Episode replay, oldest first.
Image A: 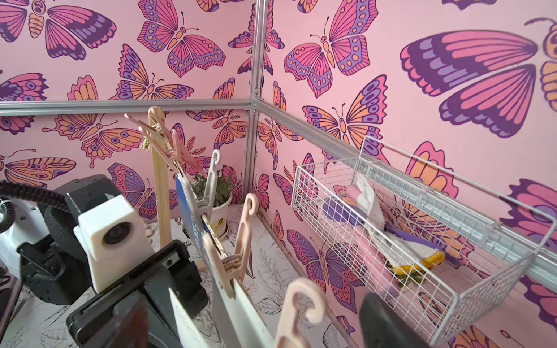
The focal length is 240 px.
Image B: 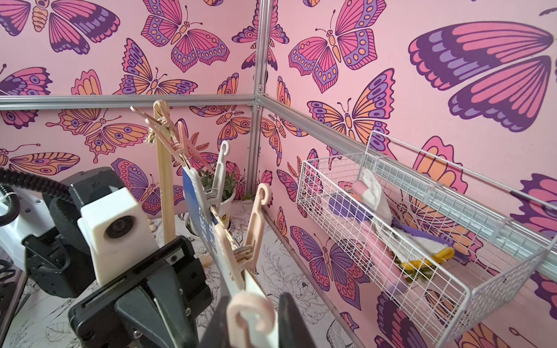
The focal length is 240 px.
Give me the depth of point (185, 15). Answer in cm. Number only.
68.9
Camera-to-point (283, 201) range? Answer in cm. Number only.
86.9
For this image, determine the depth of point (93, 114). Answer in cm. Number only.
66.9
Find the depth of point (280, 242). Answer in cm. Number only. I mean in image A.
86.4
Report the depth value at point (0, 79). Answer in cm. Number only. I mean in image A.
54.0
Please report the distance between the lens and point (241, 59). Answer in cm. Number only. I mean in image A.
83.3
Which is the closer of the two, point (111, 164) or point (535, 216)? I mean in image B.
point (535, 216)
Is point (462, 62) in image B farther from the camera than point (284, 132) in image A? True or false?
false
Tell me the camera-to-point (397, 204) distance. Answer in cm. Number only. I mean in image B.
50.2
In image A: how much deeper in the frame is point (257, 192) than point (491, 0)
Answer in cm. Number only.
67.1
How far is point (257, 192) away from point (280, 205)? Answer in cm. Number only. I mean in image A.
18.1
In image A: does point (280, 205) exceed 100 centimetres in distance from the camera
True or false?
false
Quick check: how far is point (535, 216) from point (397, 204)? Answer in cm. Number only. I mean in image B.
18.4
